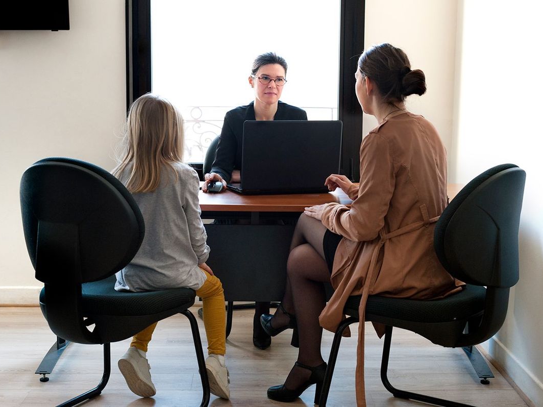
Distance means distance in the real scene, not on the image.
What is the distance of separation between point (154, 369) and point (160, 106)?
1.10 m

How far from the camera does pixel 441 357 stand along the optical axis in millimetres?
2528

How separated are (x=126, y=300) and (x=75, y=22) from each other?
1927 millimetres

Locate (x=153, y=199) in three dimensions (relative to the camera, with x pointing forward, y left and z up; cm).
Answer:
(183, 36, 1)

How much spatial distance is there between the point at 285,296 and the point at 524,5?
144cm

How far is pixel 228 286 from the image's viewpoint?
2.41 meters

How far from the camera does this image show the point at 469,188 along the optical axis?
1.58 meters

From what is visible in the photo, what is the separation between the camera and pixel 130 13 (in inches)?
122

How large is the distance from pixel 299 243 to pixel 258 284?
0.30 meters

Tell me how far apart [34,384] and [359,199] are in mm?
1437

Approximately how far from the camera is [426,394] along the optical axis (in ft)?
7.14

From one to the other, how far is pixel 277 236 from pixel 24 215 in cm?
104

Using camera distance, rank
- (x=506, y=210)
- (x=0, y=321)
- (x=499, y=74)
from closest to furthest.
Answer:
1. (x=506, y=210)
2. (x=499, y=74)
3. (x=0, y=321)

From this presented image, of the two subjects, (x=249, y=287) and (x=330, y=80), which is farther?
(x=330, y=80)

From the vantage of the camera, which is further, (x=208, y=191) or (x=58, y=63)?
(x=58, y=63)

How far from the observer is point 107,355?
216 cm

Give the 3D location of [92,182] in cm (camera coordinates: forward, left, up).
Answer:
(156, 47, 5)

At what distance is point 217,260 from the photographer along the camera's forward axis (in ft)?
7.88

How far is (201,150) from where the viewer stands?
3.30 meters

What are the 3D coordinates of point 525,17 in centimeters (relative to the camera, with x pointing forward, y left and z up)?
(223, -96, 70)

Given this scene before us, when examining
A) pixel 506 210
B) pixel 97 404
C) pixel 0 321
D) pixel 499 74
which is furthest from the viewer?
pixel 0 321

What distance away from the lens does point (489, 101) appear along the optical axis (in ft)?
8.58

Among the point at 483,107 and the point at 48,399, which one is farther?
the point at 483,107
